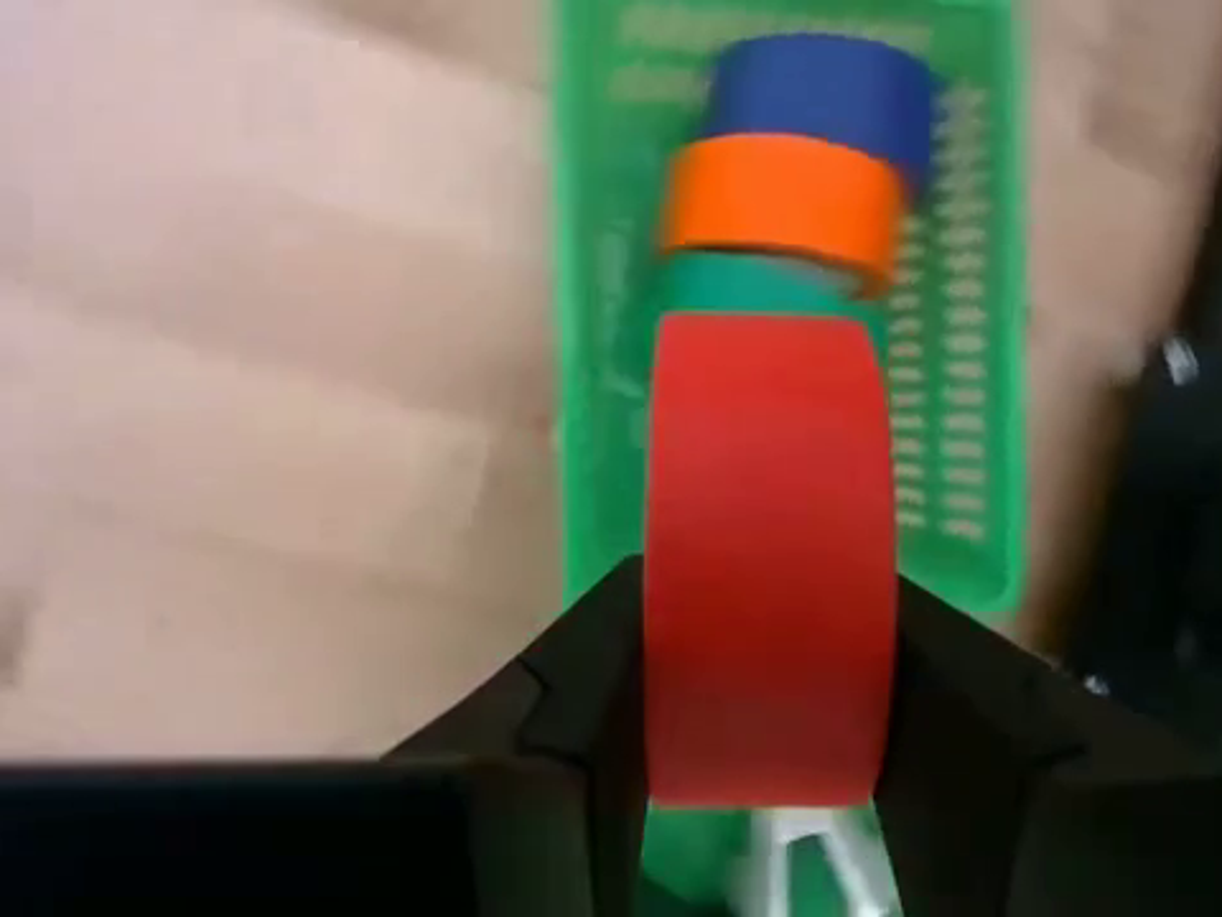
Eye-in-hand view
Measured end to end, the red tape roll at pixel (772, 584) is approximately five centimetres.
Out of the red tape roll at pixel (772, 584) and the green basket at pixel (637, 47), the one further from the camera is the green basket.
